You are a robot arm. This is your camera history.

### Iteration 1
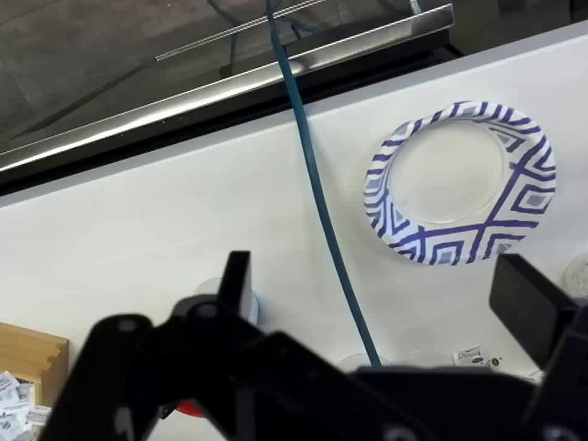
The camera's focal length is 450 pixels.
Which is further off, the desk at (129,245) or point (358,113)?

It's the desk at (129,245).

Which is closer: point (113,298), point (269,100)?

Point (269,100) is closest.

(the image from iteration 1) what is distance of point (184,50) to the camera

Approximately 45.6 in.


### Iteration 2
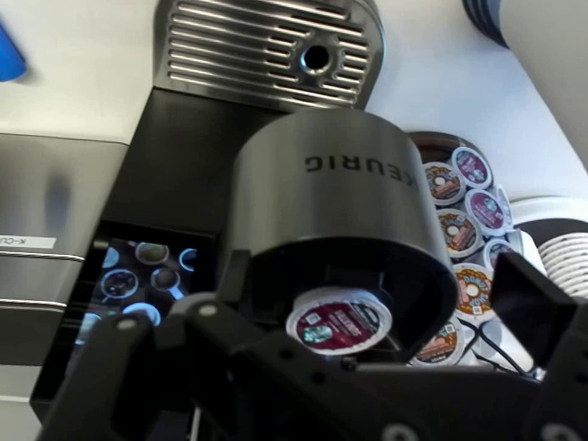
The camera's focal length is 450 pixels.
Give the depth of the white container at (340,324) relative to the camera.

It's 8.6 in away.


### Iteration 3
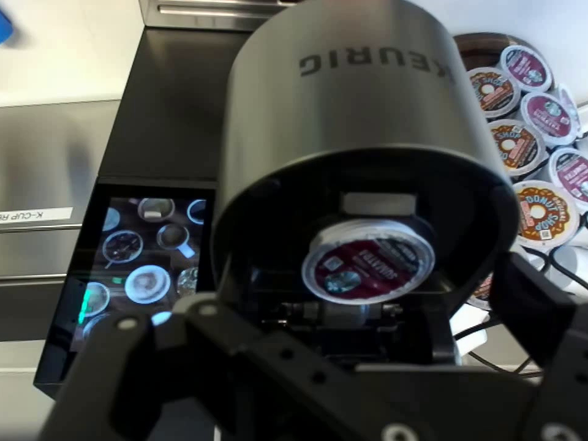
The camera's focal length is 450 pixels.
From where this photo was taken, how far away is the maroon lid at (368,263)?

It's roughly 6.8 in from the lens.


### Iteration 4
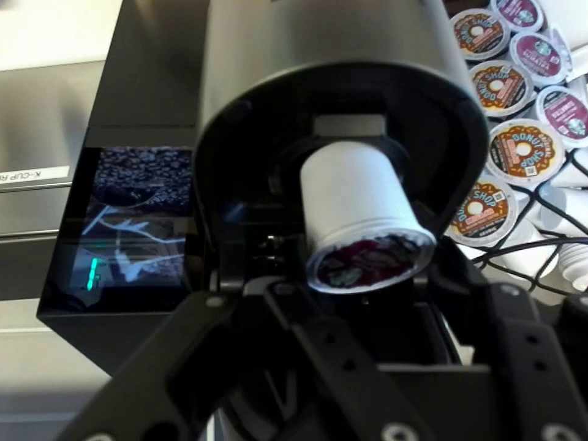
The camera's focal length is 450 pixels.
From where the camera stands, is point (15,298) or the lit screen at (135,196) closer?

The lit screen at (135,196) is in front.

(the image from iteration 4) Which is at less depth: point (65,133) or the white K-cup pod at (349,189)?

I'd say the white K-cup pod at (349,189).

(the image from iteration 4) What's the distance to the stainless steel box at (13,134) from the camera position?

About 16.7 in from the camera.

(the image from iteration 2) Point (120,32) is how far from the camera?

Around 16.2 in.

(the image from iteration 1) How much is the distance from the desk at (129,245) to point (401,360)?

Around 12.9 in.

